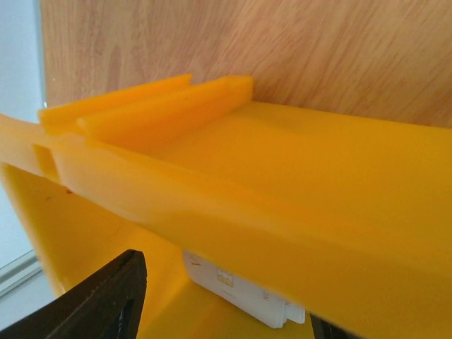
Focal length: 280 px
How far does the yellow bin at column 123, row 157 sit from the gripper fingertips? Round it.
6 centimeters

